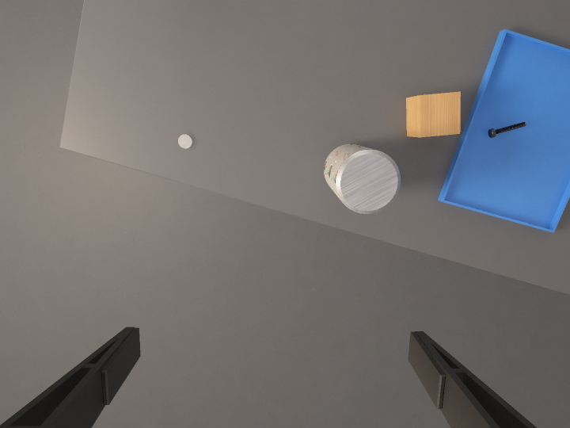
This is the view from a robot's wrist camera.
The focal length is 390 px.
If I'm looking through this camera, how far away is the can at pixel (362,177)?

39.3 cm

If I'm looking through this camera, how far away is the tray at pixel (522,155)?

50.8 cm

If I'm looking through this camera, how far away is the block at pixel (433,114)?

45.2 cm

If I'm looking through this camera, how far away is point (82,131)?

49.9 cm

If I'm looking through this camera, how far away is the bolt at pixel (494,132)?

49.0 cm

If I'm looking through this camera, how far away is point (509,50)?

48.0 cm

